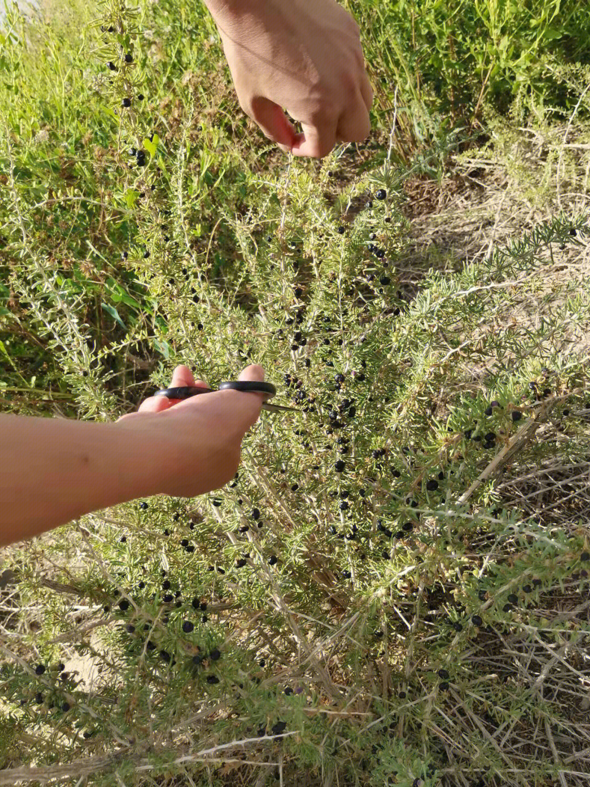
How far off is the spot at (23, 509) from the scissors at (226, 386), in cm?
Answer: 22.0 centimeters.
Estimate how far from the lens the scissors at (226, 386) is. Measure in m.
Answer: 0.842 meters.
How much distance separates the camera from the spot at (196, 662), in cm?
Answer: 86.5 centimeters.
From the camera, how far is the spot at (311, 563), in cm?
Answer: 116.9 centimeters.
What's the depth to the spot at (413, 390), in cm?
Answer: 97.2 centimeters.
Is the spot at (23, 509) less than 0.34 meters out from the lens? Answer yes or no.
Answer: No.
